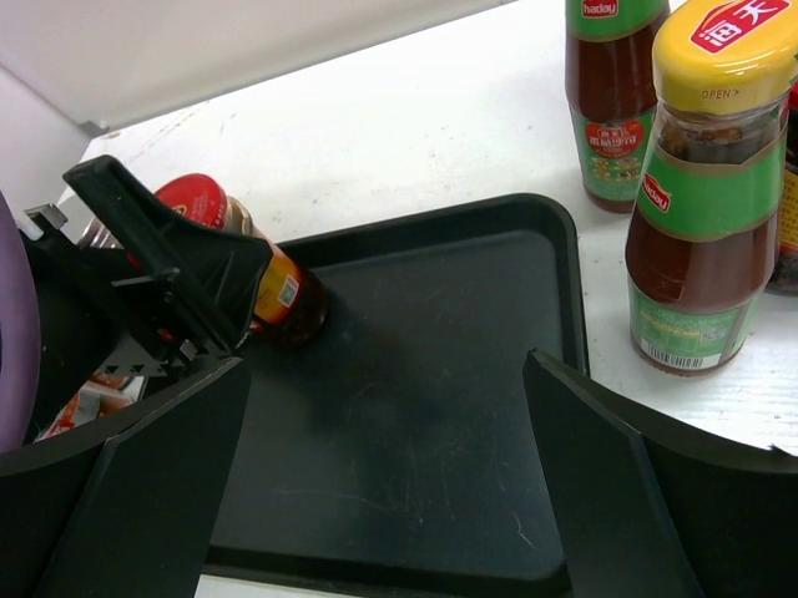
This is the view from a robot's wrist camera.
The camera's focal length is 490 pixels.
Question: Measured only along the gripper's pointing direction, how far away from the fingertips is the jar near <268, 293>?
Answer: 5.0 inches

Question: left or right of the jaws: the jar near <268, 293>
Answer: left

